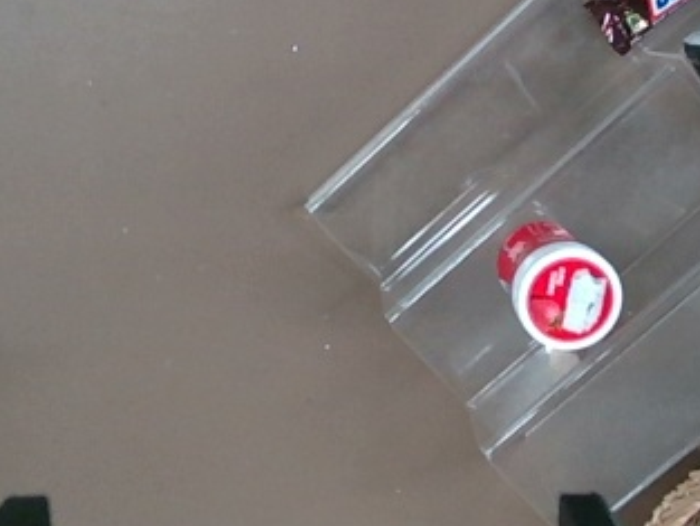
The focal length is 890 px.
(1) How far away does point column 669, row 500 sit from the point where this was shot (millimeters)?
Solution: roughly 627mm
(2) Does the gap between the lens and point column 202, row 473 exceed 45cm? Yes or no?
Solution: yes
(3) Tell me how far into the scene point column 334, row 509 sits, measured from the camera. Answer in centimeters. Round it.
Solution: roughly 66cm
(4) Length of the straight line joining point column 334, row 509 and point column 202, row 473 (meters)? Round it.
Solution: roughly 0.10m
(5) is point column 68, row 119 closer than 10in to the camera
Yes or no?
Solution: no
